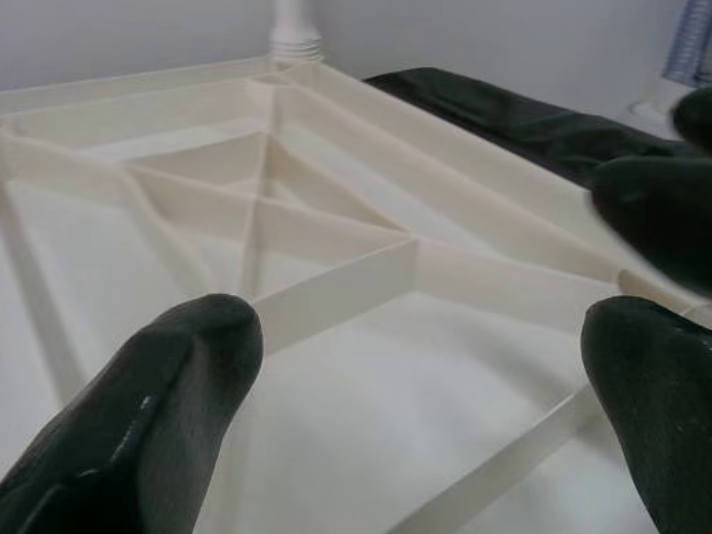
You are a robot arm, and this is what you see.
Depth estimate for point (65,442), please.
Around 6.3 centimetres.
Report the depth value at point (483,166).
Around 39.9 centimetres.
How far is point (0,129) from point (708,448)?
It comes to 47.4 centimetres.
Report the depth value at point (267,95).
Looks like 53.2 centimetres.
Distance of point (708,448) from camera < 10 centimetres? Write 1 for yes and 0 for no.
1
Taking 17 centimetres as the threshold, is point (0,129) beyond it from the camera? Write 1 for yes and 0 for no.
1
